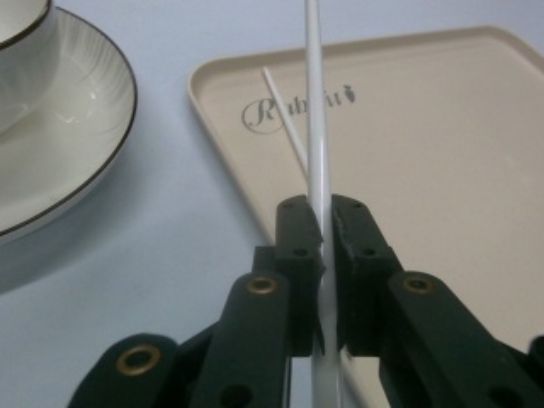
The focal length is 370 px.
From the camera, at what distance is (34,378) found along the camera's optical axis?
0.145 m

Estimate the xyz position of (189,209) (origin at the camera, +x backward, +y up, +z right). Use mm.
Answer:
(-202, -3, -45)

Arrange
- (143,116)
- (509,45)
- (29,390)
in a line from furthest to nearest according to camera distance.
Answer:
(509,45), (143,116), (29,390)

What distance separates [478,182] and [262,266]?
0.235 metres

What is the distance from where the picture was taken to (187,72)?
10.39 inches

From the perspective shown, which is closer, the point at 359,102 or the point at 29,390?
the point at 29,390

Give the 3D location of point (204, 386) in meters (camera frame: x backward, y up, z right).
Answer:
(-0.050, -0.025, -0.009)

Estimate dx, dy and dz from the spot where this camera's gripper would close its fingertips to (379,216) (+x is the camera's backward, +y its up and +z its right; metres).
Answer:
(-0.112, -0.001, 0.052)

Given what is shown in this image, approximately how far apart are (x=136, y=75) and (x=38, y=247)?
0.436 feet

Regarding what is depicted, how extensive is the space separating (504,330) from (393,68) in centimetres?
22.5

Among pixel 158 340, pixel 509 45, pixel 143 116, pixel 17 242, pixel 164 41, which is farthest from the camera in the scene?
pixel 509 45

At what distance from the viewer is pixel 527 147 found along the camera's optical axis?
0.298 m

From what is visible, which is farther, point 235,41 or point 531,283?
point 235,41

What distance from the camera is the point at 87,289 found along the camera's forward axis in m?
0.167

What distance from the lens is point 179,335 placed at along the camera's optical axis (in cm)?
16.5

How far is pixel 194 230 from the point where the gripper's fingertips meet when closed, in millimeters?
100

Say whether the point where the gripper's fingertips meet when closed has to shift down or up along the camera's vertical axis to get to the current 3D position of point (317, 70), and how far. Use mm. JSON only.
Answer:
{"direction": "up", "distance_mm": 65}

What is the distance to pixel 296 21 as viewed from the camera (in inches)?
13.08

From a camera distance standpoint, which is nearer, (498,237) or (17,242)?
(17,242)

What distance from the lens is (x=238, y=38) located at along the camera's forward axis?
0.980 feet

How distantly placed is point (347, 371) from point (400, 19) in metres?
0.360

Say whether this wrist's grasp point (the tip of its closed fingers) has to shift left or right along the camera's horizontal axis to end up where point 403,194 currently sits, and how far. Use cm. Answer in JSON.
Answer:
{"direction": "right", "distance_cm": 7.2}

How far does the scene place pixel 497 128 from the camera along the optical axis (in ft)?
0.997

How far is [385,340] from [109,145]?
6.56 inches

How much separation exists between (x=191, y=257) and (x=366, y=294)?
0.125 metres

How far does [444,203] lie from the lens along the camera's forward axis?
24.2 centimetres

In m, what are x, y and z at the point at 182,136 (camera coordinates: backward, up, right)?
(-0.230, 0.042, -0.055)
